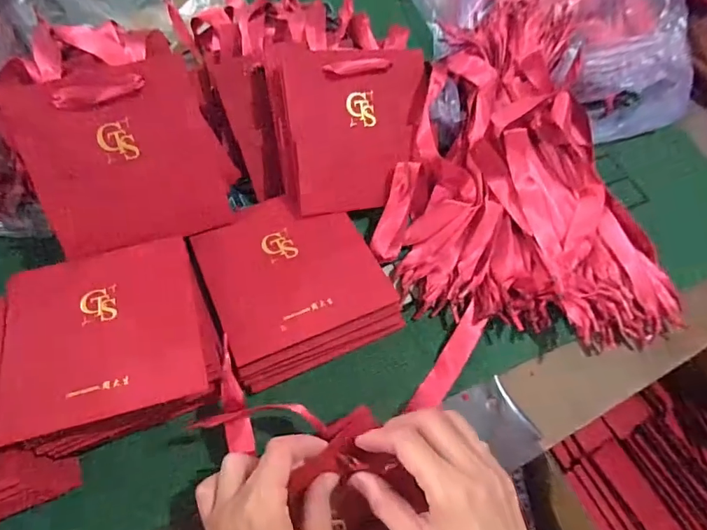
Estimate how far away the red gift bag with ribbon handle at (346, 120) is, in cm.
41.2
